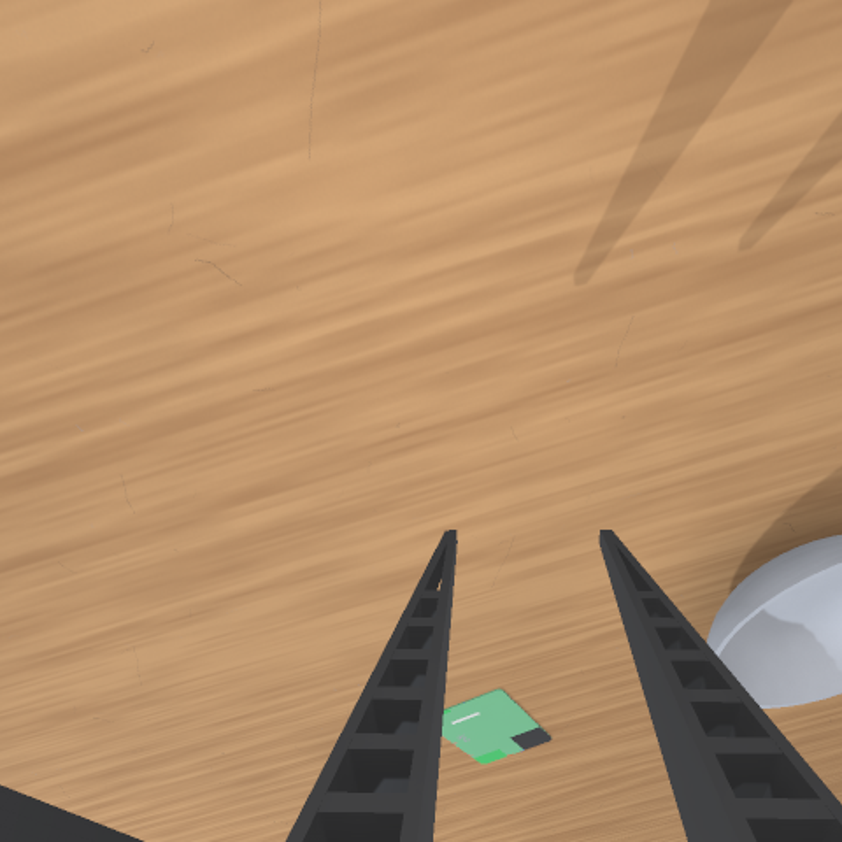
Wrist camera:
the spot at (453, 756) horizontal side vs hand = left
fingertip distance (the card) = 9 inches
remaining end effector advance to the spot at (453, 756) = 3 inches
